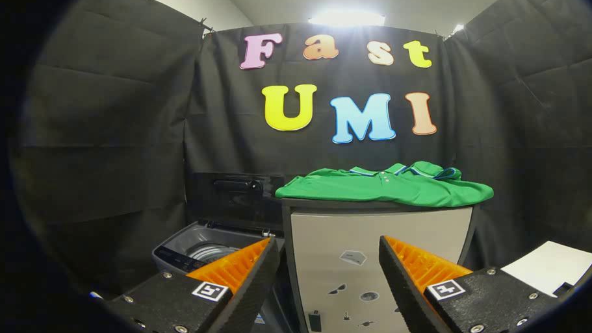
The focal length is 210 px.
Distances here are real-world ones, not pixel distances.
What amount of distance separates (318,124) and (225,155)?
1.892 feet

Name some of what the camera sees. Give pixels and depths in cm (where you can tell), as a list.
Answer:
- grey top-loading washing machine (197, 250): 70.7 cm
- pale cabinet (366, 272): 38.9 cm
- green polo shirt (390, 183)
- white sheet (552, 266)

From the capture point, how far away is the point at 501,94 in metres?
0.616

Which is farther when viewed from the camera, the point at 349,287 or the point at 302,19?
the point at 302,19

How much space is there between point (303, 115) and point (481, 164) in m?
1.071

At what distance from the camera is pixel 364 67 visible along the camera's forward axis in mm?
1151

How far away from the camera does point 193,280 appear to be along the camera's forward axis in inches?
3.27

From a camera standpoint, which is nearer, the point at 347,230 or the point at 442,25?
the point at 347,230

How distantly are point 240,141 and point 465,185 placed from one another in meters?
1.127

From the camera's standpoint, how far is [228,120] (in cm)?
121.8

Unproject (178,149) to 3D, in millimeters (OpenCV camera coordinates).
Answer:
(-696, -96, 1112)

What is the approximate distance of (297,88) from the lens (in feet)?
4.054

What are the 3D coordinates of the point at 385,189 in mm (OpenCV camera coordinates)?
(177, 55, 399)

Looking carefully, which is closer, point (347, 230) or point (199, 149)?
point (347, 230)

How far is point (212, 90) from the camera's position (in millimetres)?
1211

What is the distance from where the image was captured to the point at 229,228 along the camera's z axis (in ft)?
2.416

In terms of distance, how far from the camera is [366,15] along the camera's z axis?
2.199m

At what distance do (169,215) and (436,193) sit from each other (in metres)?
1.211
